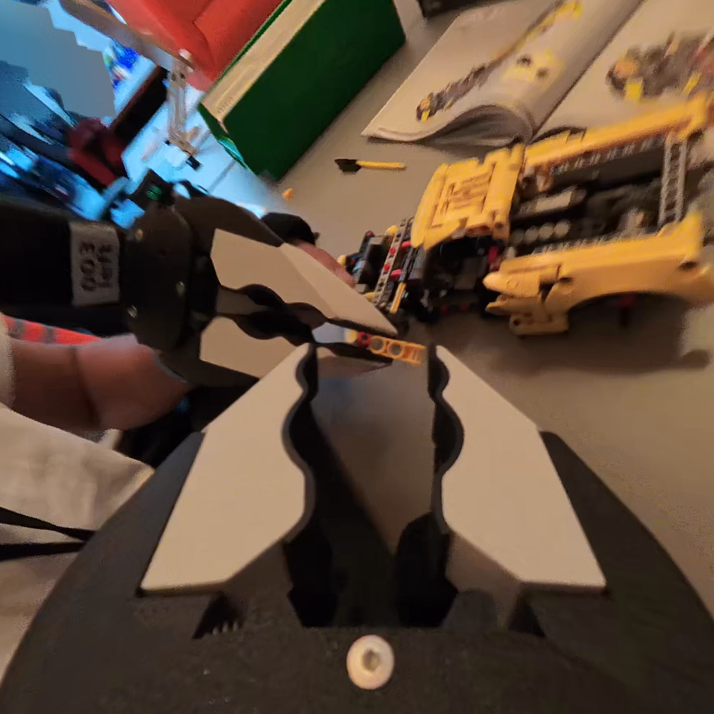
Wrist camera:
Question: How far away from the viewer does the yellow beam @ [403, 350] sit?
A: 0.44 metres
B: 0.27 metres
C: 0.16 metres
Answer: C: 0.16 metres

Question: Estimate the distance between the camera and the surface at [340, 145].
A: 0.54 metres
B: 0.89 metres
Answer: A: 0.54 metres

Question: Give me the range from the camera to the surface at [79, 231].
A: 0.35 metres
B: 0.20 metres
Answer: B: 0.20 metres

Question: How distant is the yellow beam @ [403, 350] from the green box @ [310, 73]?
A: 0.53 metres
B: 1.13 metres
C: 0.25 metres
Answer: A: 0.53 metres

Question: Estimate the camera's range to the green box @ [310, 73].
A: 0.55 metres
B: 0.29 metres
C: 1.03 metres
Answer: A: 0.55 metres

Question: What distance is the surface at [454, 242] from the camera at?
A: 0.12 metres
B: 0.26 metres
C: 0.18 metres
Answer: B: 0.26 metres

